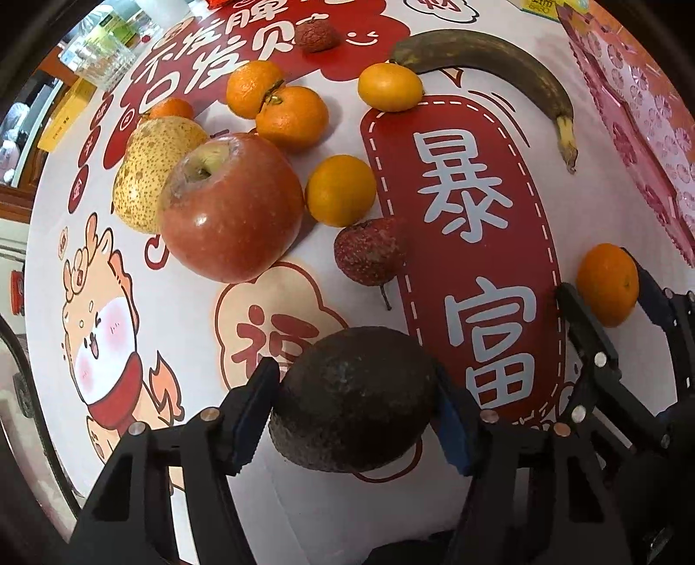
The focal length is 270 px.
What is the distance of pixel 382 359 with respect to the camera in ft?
0.283

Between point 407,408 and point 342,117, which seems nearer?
point 407,408

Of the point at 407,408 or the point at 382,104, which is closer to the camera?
the point at 407,408

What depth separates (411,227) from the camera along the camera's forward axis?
12.9 centimetres

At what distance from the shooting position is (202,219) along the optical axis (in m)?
0.087

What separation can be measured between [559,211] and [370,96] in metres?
0.129

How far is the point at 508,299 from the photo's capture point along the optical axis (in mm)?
122

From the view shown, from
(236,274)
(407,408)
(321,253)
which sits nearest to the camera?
(407,408)

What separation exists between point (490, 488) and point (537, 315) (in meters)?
0.109

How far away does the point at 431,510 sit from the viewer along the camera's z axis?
123 millimetres

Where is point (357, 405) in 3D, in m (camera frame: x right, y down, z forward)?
(0.004, 0.035, 0.081)

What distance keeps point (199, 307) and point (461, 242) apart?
151 mm

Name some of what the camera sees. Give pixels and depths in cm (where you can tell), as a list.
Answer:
- dark avocado [354, 398]: 8.1 cm
- red apple [230, 207]: 8.8 cm
- brown banana [500, 65]
- yellow pear [152, 163]: 9.3 cm

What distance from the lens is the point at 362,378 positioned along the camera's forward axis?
0.083 m

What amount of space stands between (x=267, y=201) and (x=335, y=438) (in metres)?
0.089

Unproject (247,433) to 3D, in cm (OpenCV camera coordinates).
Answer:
(-3.1, 4.4, 7.2)

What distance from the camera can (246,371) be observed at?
5.45 inches

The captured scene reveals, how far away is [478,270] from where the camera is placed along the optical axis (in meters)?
0.124
